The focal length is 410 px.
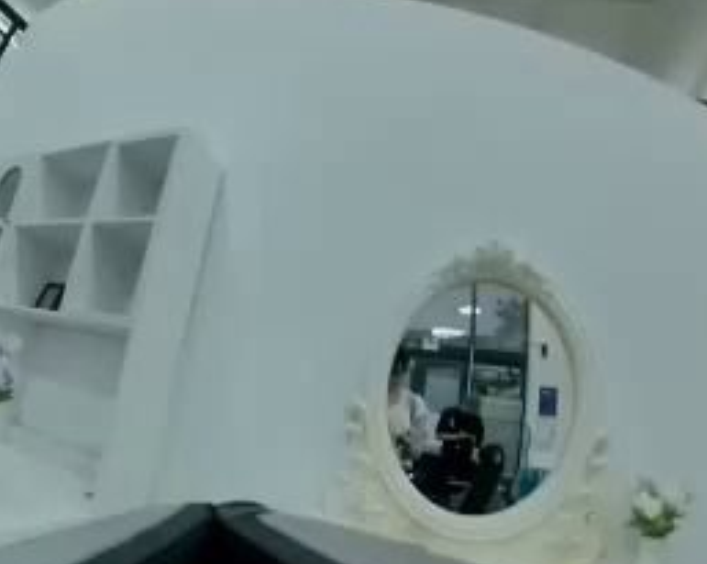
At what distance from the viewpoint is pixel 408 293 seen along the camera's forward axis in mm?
1167

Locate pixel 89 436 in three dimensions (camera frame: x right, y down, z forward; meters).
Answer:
(-0.840, 0.522, 1.121)

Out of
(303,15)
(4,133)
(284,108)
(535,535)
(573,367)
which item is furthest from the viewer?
(4,133)

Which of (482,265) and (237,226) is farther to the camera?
(237,226)

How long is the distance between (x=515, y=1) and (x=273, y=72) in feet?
13.15

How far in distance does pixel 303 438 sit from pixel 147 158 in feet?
3.37

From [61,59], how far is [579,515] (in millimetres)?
3193

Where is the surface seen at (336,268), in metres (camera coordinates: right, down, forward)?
(-0.046, -0.040, 1.222)

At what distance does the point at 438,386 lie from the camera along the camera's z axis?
107.5 centimetres

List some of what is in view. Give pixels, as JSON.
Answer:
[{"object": "mirror", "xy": [482, 389]}]

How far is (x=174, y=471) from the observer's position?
3.492 ft

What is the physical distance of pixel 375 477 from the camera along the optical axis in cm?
97.8

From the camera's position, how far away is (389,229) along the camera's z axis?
1.24m

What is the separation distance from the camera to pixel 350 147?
1.36m

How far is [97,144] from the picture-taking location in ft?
4.04

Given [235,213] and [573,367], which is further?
[235,213]

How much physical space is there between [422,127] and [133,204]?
99.9cm

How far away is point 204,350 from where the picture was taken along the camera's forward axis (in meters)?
1.18
